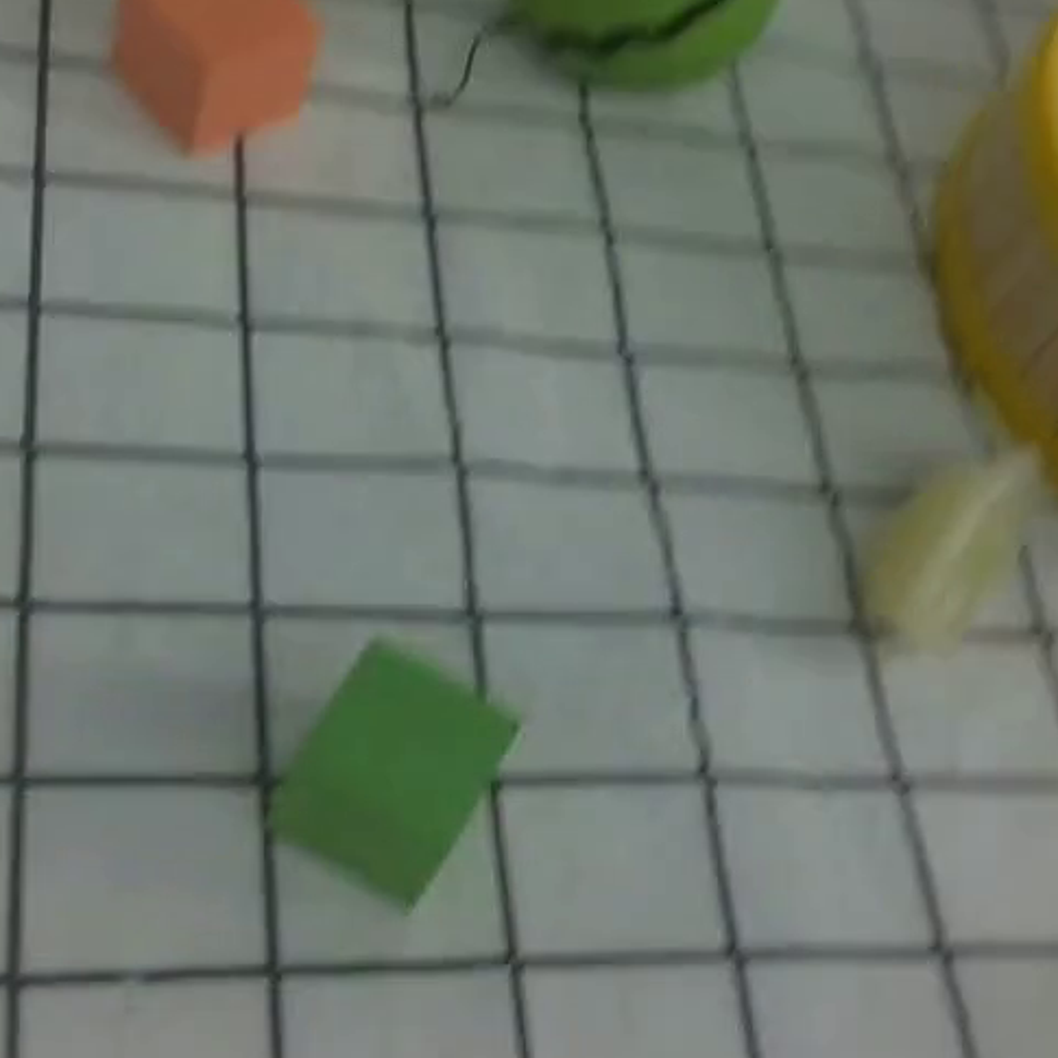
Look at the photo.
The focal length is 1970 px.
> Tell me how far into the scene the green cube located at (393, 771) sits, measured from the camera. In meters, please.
approximately 0.343 m
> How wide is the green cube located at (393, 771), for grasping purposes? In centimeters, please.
approximately 3.1 cm
